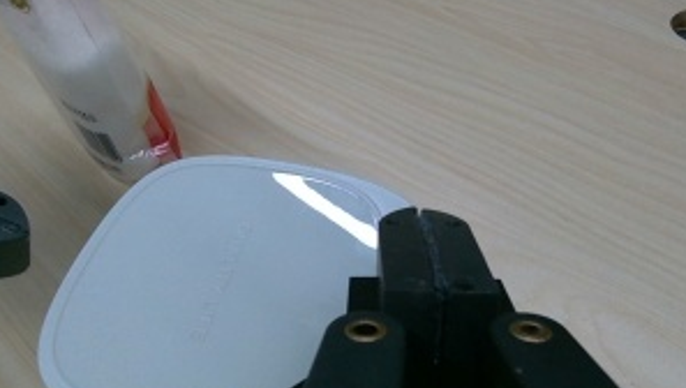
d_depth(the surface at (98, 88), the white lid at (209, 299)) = 13.9 cm
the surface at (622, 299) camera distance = 22.4 cm
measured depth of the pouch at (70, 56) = 22.1 cm
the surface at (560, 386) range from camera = 5.6 cm
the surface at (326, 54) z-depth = 36.8 cm
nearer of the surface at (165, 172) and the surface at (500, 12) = the surface at (165, 172)
